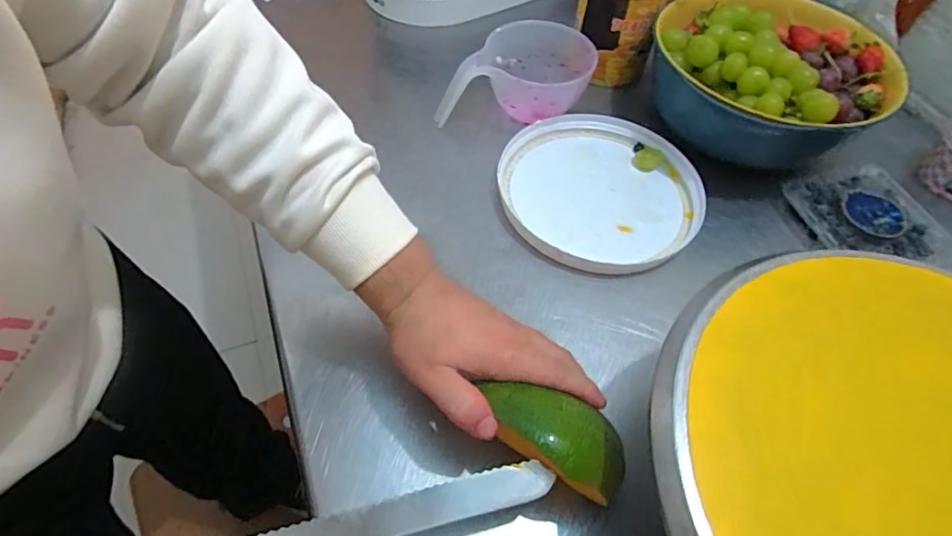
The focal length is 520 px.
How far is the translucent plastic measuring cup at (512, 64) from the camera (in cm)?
59.2
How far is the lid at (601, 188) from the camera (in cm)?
53.0
